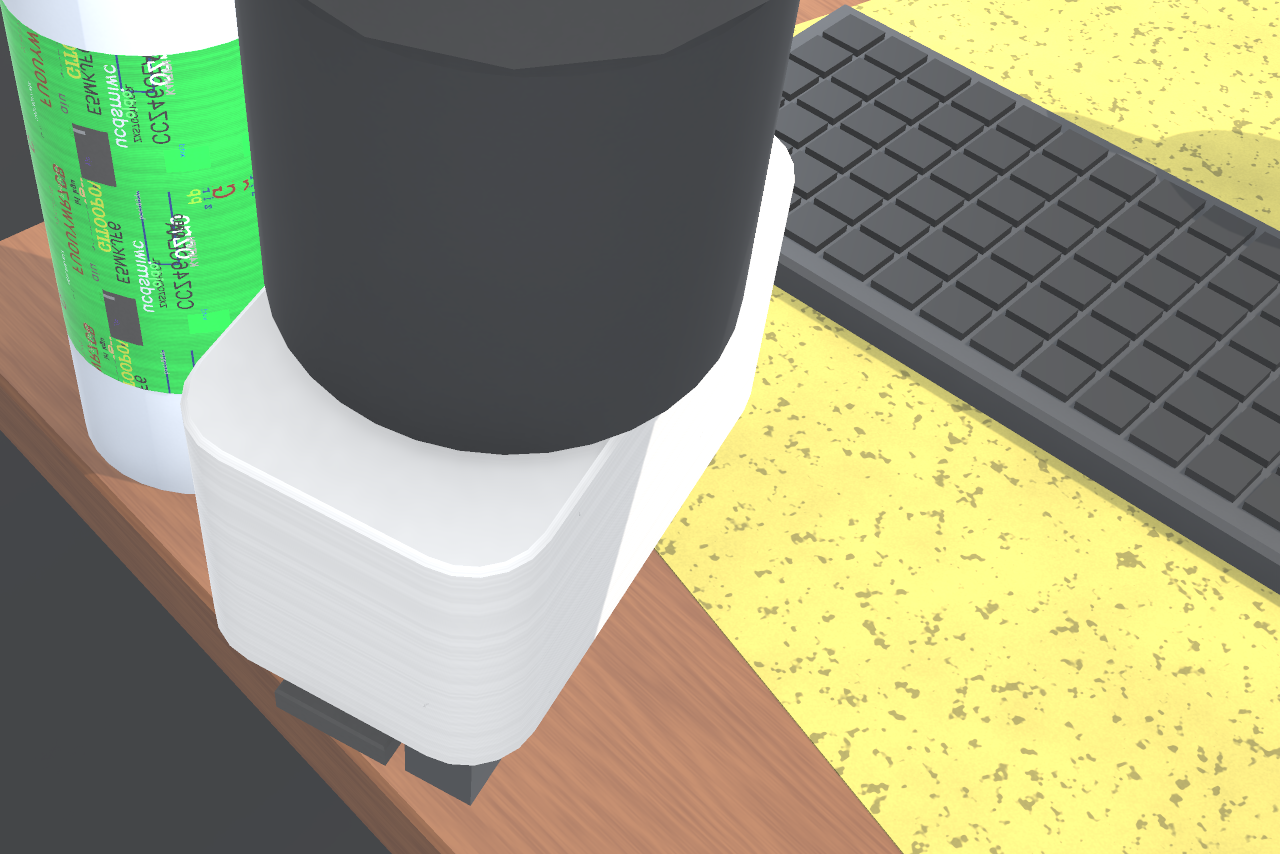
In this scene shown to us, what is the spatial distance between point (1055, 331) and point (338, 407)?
376 mm

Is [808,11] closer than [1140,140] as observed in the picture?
No

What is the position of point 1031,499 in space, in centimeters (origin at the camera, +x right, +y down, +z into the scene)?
(11.4, 2.1, 59.3)

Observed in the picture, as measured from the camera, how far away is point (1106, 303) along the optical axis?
2.068 feet

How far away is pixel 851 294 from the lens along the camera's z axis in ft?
2.073

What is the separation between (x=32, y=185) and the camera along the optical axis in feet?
2.469

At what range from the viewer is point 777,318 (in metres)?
0.643

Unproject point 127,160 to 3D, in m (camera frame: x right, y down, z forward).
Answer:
(-0.125, -0.065, 0.494)

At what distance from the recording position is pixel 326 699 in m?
0.322

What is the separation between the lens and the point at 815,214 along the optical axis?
2.145 feet

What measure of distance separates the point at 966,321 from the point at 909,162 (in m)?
0.079

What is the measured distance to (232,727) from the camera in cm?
104.3

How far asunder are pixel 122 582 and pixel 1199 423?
1.693 feet

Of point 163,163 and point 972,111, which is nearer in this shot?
point 163,163

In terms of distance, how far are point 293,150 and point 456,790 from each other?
0.610ft

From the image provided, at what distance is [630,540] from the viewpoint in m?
0.325

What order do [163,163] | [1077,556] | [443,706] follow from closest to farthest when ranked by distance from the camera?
[443,706], [163,163], [1077,556]

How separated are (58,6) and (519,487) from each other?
9.56 inches

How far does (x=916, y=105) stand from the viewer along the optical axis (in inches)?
27.49

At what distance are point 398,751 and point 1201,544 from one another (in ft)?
0.772

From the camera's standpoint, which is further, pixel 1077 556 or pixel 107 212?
pixel 1077 556

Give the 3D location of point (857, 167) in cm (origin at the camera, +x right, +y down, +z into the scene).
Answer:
(7.2, -8.6, 67.2)

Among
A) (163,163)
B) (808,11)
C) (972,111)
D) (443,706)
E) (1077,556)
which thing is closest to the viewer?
(443,706)
